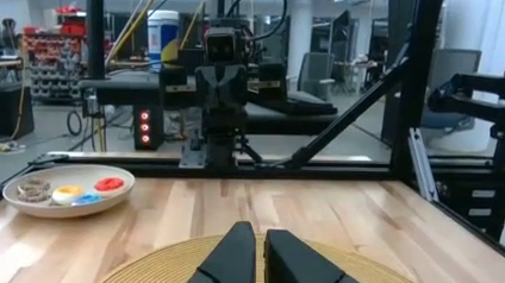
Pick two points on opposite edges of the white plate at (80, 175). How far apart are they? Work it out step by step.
Actual size ~ 15.6 cm
Edge pixels: (4, 194), (131, 188)
Size in pixels = sqrt((131 - 4)**2 + (194 - 188)**2) = 127 px
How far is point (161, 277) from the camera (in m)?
0.35
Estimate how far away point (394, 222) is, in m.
0.46
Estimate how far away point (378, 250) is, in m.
0.41
